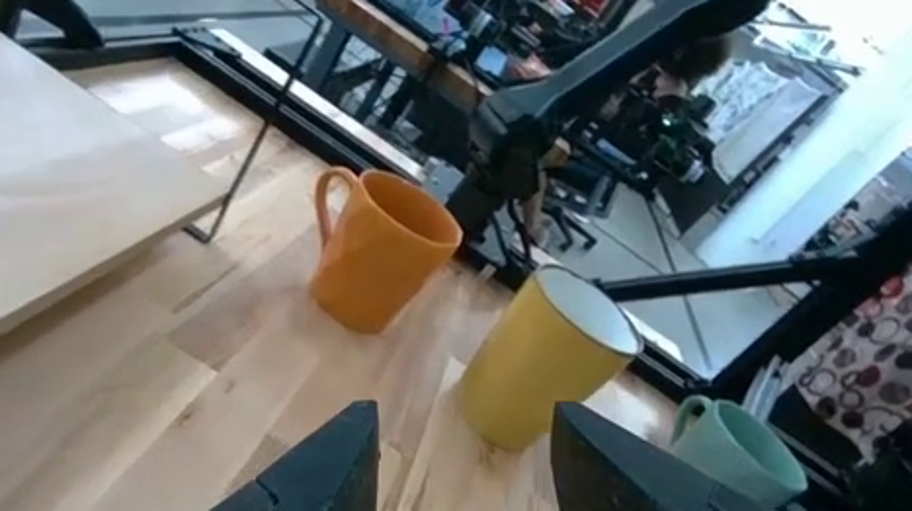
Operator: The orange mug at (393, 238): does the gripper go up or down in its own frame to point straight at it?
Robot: down
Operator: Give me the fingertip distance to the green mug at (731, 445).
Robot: 44 centimetres
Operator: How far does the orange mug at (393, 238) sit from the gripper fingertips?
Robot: 34 centimetres
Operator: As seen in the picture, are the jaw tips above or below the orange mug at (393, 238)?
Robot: below
